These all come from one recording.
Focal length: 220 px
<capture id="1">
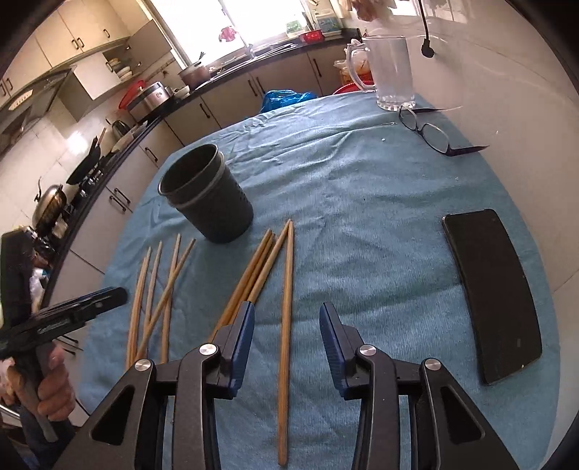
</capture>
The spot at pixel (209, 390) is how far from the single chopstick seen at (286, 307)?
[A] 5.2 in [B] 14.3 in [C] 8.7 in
A
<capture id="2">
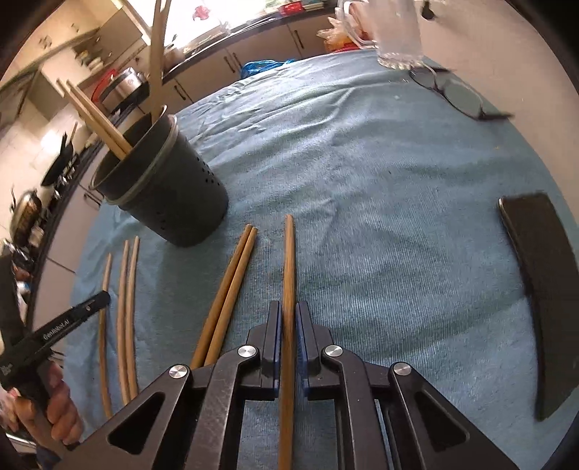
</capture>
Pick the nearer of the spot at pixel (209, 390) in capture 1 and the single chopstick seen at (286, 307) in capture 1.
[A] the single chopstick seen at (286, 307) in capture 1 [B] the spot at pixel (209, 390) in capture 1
B
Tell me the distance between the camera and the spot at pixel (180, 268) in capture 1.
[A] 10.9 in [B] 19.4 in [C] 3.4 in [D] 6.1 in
A
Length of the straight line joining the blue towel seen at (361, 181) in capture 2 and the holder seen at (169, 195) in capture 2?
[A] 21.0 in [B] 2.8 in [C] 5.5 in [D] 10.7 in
C
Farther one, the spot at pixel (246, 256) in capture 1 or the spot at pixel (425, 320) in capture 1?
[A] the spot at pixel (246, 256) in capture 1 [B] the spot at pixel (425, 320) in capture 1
A
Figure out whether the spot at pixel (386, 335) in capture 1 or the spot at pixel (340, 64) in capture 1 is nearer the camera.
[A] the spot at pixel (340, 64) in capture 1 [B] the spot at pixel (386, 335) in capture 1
B
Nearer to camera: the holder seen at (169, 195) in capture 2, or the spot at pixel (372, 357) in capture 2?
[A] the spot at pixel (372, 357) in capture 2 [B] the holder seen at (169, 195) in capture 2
A
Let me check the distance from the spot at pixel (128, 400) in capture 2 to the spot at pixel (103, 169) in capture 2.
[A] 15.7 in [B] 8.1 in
B
